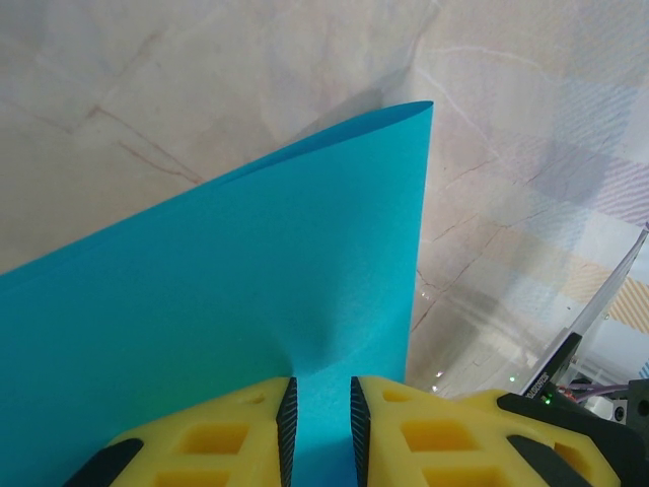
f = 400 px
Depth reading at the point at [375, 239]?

85 mm

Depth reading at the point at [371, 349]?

107 mm

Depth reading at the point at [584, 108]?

150 mm

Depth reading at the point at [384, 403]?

73 mm

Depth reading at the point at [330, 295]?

83 mm

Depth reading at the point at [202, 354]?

67 mm

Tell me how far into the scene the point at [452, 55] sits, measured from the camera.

82 mm

